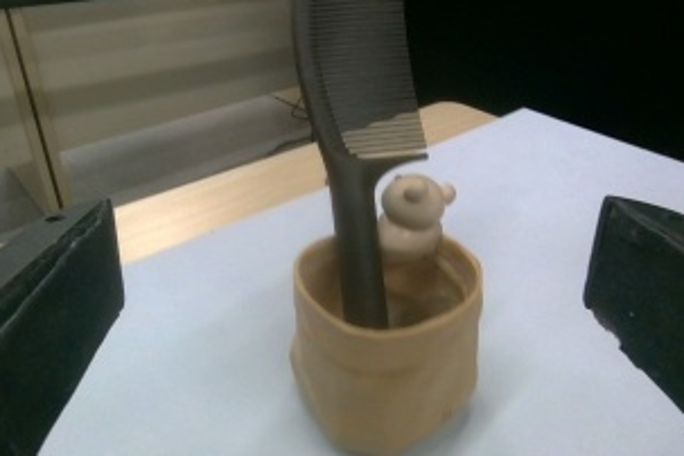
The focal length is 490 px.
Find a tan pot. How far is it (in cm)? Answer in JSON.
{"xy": [384, 380], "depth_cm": 18.0}
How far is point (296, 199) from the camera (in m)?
0.38
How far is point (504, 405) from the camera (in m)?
0.23
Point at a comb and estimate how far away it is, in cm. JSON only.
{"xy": [353, 68], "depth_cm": 20.4}
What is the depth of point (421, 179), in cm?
20.6
